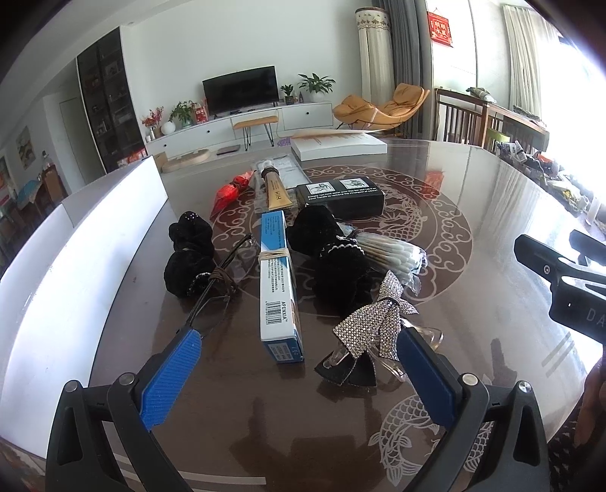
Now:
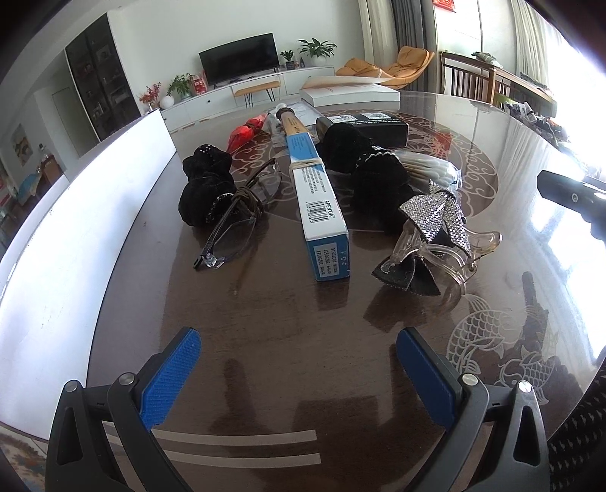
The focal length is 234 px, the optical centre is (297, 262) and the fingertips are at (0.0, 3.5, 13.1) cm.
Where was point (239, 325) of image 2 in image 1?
[211, 393]
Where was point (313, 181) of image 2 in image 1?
[275, 277]
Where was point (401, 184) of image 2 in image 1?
[359, 277]
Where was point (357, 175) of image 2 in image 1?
[321, 264]
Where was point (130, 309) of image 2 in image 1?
[121, 365]
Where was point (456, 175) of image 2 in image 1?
[419, 259]
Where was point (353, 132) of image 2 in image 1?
[322, 217]
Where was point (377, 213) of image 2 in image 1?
[334, 303]
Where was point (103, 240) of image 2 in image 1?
[97, 295]
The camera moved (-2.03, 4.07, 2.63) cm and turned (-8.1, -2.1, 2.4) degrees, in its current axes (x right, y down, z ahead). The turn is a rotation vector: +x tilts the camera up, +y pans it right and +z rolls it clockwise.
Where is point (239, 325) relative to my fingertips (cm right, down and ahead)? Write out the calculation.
In image 1: (211, 393)
Lens distortion: too large to triangulate
Depth by eye ~ 14.0 cm
Right of the camera ~ -3.6 cm
Down from the camera ~ 4.0 cm
From the fingertips = (right, down, depth) - fingertips = (-3.6, 4.0, 14.0) - (0.0, 3.5, 13.1) = (-3.6, 0.5, 0.9) cm
Between the fingers? maybe
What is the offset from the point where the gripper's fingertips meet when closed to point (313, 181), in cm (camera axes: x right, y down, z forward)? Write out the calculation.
In image 1: (275, 277)
Lens distortion: small
Without the rotation = (275, 277) rotated by (8.1, 2.1, -2.4) degrees = (284, 245)
Disparity in y = 245 - 181 = 64 px
Pixels from centre = 245 - 262 = -17 px
Depth = (focal length * move down - pixels from centre * move ahead) / disparity = (234 * 4.07 - (-17) * 2.63) / 64 = (952.38 - (-44.71)) / 64 = 997.09 / 64 = 15.6 cm
Right of the camera ~ 1.1 cm
Down from the camera ~ -5.7 cm
From the fingertips = (right, down, depth) - fingertips = (1.1, -5.7, 15.6) - (0.0, 3.5, 13.1) = (1.1, -9.2, 2.5) cm
Between the fingers? no
